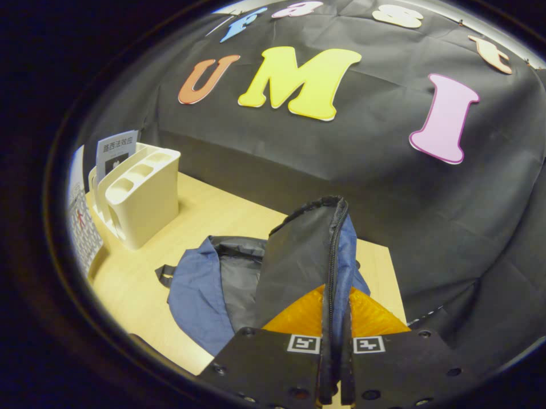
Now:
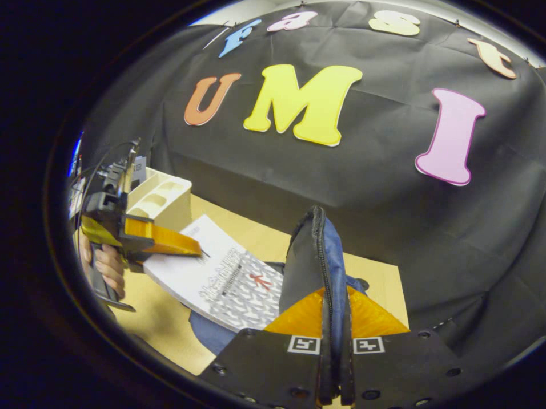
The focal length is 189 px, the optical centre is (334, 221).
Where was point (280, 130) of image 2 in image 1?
[274, 105]
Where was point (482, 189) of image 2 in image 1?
[473, 172]
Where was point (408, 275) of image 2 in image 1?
[398, 256]
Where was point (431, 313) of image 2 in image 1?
[422, 299]
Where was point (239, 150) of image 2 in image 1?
[231, 125]
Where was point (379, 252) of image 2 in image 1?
[369, 232]
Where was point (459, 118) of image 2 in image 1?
[453, 102]
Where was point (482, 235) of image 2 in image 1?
[474, 217]
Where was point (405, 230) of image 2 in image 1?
[397, 207]
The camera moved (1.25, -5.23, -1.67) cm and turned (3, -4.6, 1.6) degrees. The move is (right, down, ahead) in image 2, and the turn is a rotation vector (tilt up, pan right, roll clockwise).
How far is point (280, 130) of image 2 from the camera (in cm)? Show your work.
Match in image 1: (274, 105)
Lens distortion: too large to triangulate
Depth by eye ≈ 49.7 cm
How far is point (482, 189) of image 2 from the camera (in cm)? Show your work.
Match in image 1: (473, 172)
Lens distortion: too large to triangulate
Depth by eye ≈ 40.0 cm
